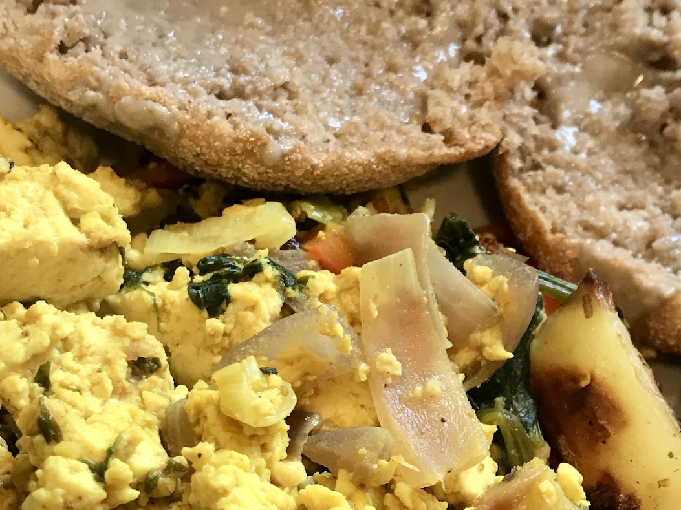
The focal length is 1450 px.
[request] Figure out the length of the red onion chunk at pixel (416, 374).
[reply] 0.031 m
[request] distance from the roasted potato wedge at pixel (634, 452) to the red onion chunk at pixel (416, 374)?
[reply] 0.034 m
